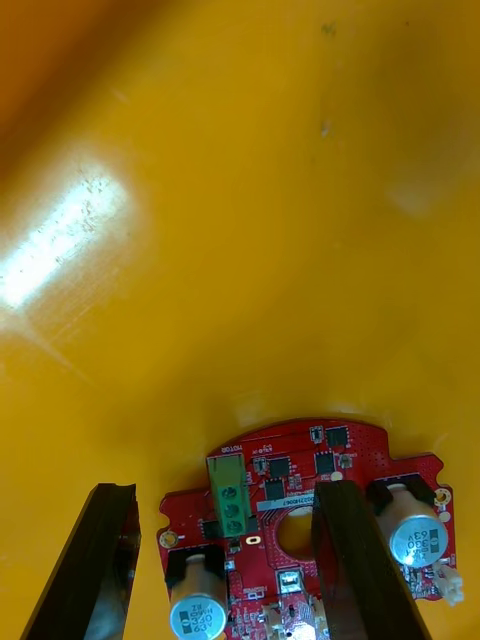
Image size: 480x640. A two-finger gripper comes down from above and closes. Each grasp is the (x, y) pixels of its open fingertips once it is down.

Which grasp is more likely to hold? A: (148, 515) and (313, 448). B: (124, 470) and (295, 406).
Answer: A

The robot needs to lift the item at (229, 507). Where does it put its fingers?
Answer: [[177, 499], [285, 472]]

